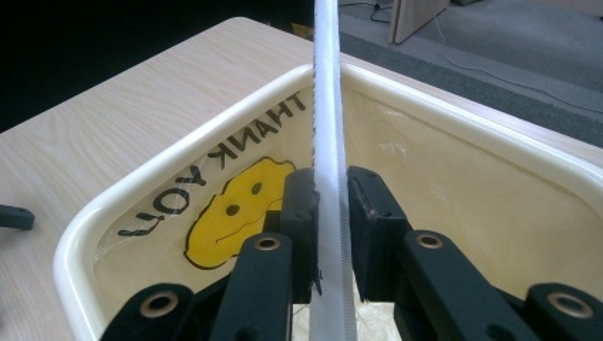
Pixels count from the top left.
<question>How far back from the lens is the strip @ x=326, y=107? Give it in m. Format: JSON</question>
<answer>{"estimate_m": 0.122}</answer>
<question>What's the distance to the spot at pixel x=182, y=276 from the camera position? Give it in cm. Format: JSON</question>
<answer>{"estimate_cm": 17.4}</answer>
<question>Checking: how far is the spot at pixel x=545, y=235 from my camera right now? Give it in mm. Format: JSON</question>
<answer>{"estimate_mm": 128}</answer>
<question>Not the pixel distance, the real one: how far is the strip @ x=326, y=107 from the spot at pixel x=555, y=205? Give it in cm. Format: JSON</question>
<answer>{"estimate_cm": 9.6}</answer>
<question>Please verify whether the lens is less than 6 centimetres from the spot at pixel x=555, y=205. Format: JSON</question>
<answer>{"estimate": false}</answer>
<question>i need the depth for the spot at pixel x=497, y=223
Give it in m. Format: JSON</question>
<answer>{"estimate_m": 0.146}</answer>
